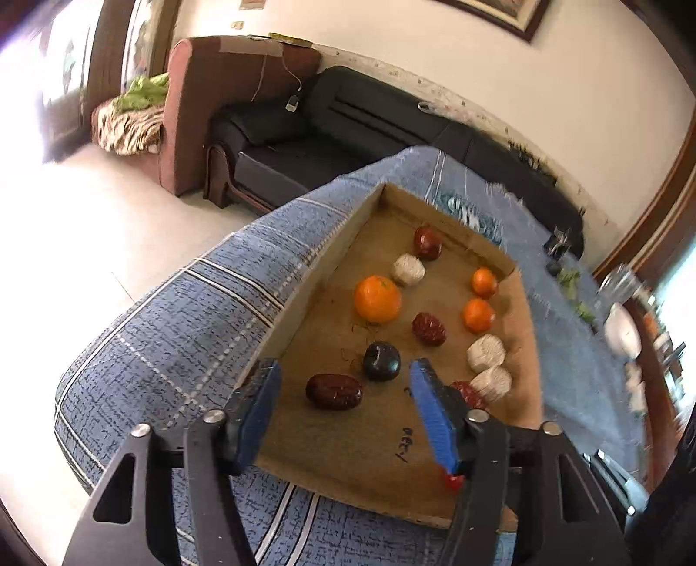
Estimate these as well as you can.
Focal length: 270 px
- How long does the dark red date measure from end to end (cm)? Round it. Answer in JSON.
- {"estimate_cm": 3}
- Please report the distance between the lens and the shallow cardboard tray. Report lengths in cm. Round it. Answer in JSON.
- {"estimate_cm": 17}
